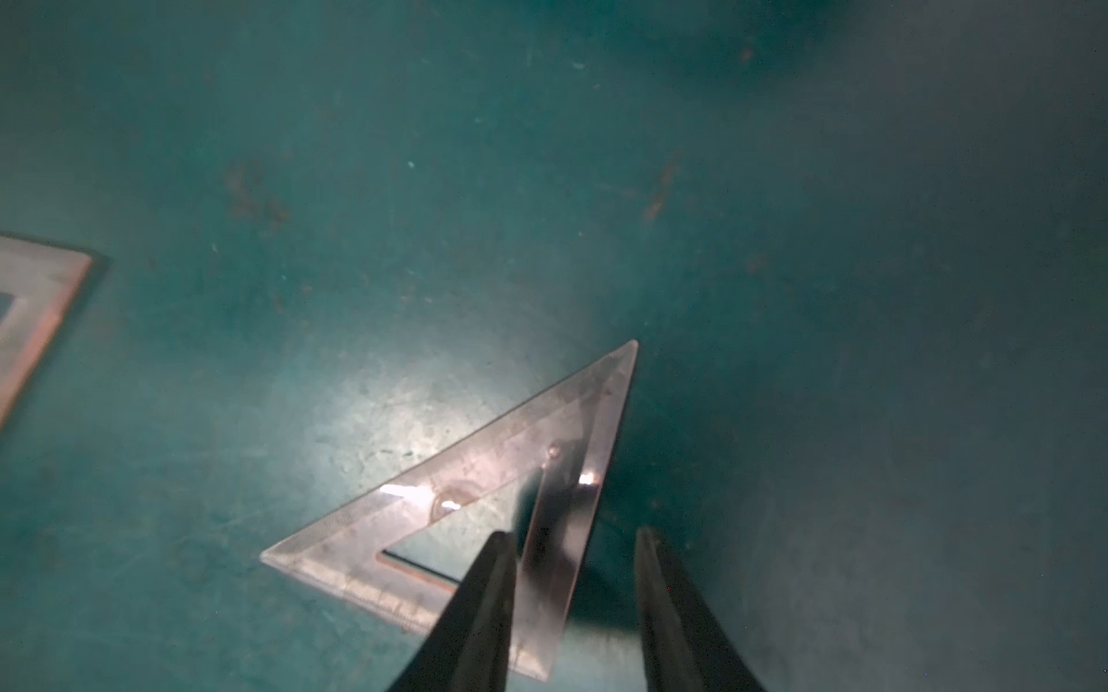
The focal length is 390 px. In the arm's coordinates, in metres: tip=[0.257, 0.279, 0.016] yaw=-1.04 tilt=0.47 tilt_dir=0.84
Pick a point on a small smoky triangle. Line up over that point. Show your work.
Small smoky triangle: pixel (517, 443)
Going straight down, the gripper lands at: (569, 541)
Gap right in the picture ≈ -0.014 m
Gap up in the picture ≈ 0.025 m
Picture right, in the arm's axes = (cos(yaw), sin(yaw)) = (cos(-1.04), sin(-1.04)) = (0.506, -0.862)
Picture up, in the arm's axes = (-sin(yaw), cos(yaw)) = (0.862, 0.506)
Move = gap right × picture right + gap up × picture up = -0.014 × (0.506, -0.862) + 0.025 × (0.862, 0.506) = (0.014, 0.025) m
Goal = tip + move = (0.257, 0.279) + (0.014, 0.025) = (0.271, 0.304) m
Length of the move = √(0.014² + 0.025²) = 0.029 m
Already lined up (within 0.02 m)? 0.029 ≥ 0.02, so no
